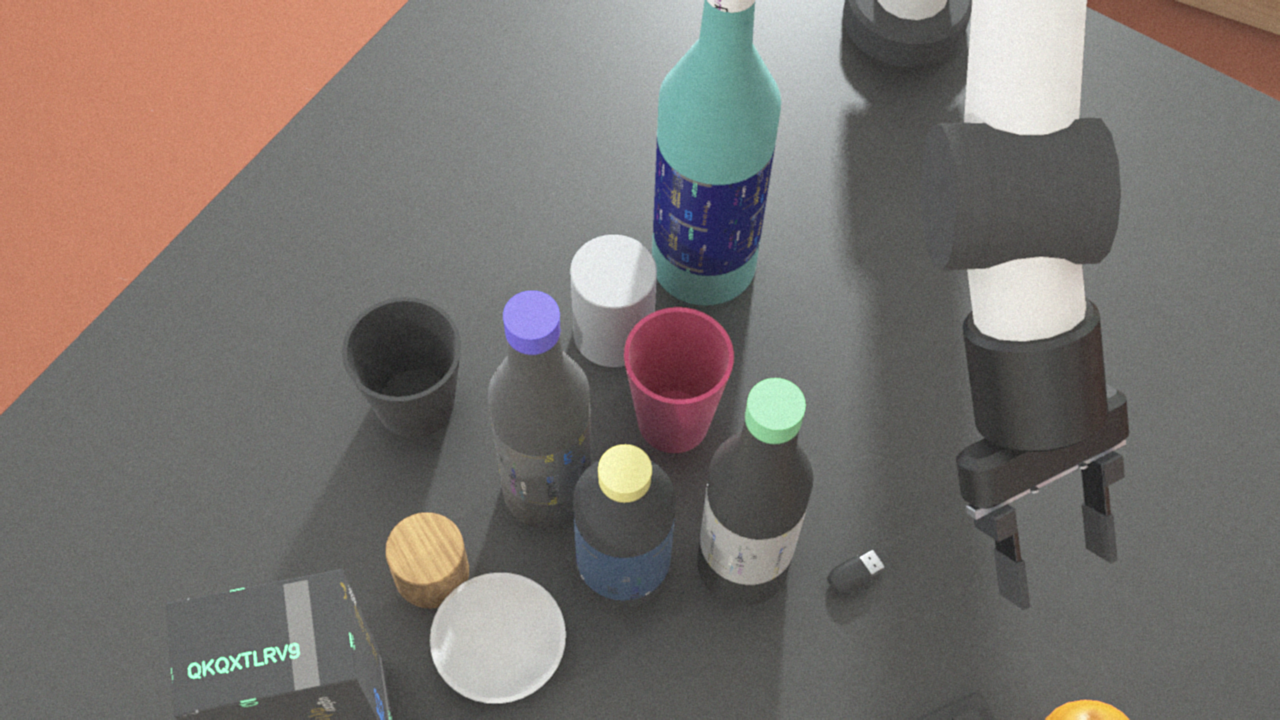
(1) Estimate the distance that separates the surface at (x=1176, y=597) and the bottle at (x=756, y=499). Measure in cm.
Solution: 32.6
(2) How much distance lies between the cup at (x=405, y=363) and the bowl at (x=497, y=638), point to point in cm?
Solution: 20.5
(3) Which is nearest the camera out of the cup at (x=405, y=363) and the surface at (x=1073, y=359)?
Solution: surface at (x=1073, y=359)
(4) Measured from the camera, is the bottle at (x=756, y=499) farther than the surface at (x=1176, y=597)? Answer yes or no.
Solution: No
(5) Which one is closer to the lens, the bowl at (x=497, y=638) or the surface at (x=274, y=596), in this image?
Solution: surface at (x=274, y=596)
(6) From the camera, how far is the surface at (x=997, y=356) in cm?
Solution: 79.1
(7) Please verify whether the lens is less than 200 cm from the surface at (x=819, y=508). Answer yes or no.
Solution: Yes
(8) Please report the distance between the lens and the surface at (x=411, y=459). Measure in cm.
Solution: 102.7
